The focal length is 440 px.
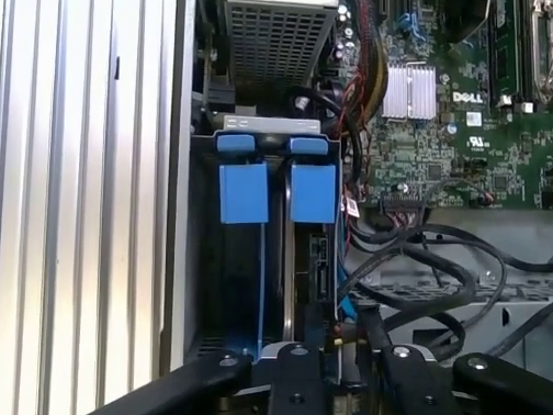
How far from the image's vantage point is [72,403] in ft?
1.06

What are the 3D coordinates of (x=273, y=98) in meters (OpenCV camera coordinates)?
(-0.002, -0.081, 0.320)

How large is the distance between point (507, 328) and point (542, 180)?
159mm

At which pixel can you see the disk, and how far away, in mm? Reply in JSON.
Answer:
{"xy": [317, 271], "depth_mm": 199}

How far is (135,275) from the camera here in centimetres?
33.2

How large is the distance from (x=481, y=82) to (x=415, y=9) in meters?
0.08

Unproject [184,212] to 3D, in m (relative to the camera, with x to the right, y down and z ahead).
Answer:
(-0.037, 0.002, 0.179)

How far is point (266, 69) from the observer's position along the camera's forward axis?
27.2cm

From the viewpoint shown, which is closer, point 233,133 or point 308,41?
point 233,133

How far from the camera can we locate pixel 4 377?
12.52 inches

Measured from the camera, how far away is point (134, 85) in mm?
343

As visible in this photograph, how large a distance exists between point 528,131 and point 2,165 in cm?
41.5

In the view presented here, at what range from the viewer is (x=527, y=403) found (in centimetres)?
8.4

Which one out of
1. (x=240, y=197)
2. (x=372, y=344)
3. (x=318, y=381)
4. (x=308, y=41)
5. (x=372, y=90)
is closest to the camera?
(x=318, y=381)

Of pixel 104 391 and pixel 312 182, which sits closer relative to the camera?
pixel 312 182

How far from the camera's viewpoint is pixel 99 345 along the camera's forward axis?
12.84 inches

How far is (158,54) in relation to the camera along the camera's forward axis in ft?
1.14

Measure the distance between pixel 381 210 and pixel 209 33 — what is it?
0.19 metres
